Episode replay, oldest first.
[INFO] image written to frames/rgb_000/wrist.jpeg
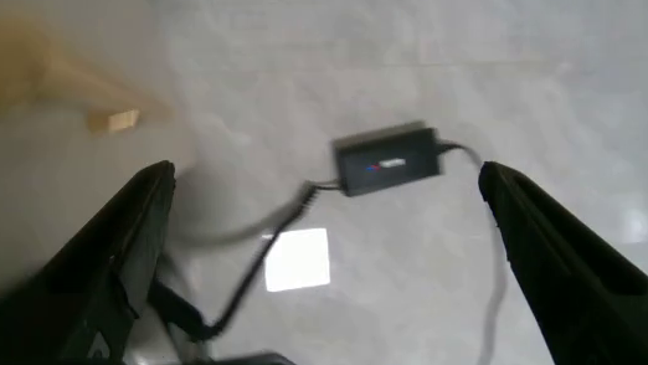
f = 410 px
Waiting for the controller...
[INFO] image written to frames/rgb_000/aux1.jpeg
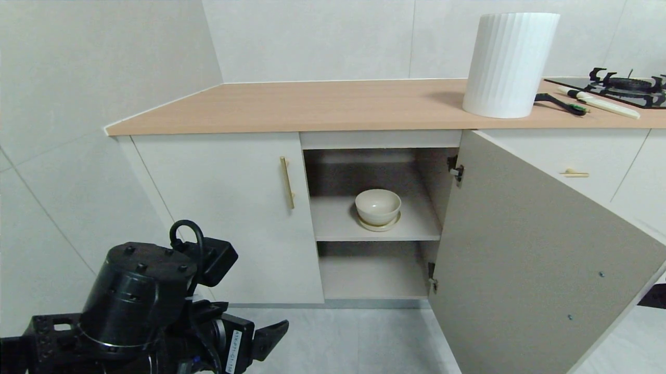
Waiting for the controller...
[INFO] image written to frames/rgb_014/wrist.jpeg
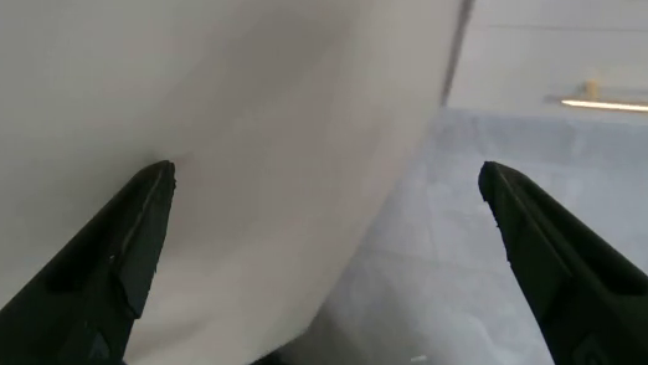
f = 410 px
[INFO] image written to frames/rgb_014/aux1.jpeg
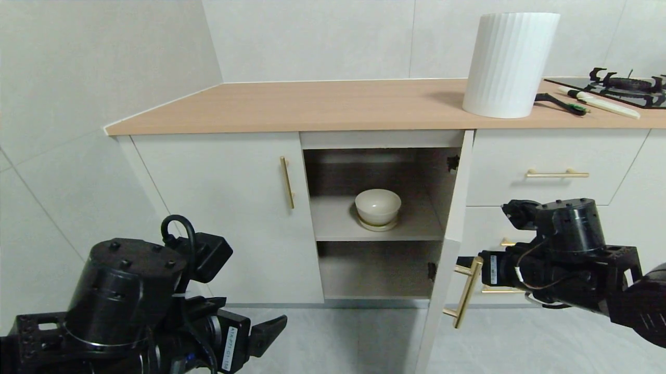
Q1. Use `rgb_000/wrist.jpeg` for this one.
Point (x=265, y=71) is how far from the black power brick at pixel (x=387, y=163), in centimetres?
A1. A string stretched from the black power brick at pixel (x=387, y=163) to point (x=265, y=71) would measure 30.5 cm.

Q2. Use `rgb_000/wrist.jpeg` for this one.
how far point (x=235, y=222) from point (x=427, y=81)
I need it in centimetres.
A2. The straight-line distance between point (x=235, y=222) and point (x=427, y=81) is 49.7 cm.

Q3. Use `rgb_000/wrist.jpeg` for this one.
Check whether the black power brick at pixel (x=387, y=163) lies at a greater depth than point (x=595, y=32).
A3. No

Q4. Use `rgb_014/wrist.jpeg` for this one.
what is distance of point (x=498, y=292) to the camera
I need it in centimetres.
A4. Point (x=498, y=292) sits 64.8 cm from the camera.

